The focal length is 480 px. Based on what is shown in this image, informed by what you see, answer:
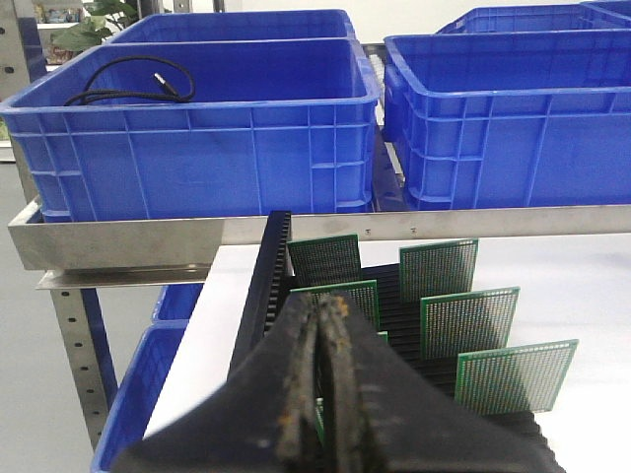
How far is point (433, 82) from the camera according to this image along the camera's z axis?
0.829m

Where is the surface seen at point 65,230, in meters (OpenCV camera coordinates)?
(-0.307, 0.019, 0.596)

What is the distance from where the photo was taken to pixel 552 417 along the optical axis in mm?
341

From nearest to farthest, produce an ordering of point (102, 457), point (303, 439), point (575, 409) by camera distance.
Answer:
point (303, 439) < point (575, 409) < point (102, 457)

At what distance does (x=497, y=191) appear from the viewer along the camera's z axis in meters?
0.597

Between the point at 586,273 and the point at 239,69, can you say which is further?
the point at 239,69

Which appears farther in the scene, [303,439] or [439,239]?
[439,239]

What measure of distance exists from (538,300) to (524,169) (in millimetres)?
176

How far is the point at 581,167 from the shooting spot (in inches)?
22.86

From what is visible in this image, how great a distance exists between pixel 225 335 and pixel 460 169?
334 mm

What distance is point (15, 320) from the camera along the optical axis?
1623 mm

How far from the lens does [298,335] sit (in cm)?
10.0

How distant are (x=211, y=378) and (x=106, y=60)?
0.600 metres

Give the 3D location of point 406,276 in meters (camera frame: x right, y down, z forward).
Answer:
(0.074, 0.051, 0.397)

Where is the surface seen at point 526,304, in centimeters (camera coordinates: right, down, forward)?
(20.3, 8.7, 46.8)

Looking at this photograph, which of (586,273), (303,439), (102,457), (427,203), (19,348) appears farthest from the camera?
(19,348)

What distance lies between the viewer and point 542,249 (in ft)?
1.871

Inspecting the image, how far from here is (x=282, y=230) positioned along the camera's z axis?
426 mm

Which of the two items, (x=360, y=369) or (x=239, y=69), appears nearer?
(x=360, y=369)

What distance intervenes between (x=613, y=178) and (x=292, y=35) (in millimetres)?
732

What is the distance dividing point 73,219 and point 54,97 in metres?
0.169

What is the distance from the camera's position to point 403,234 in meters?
0.609

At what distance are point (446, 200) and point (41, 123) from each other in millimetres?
476
